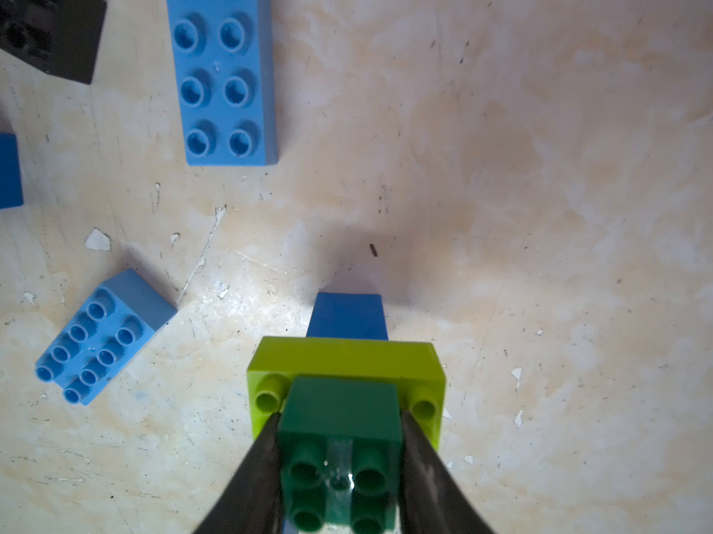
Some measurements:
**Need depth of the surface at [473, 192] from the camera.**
Roughly 0.135 meters from the viewpoint.

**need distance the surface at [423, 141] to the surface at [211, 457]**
That's roughly 0.207 meters.

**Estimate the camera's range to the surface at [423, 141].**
Approximately 0.129 meters.

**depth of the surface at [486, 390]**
I'd estimate 0.167 meters.

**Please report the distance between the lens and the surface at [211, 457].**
Around 0.184 meters.

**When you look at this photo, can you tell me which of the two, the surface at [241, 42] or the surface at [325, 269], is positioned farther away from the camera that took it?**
The surface at [325, 269] is farther.

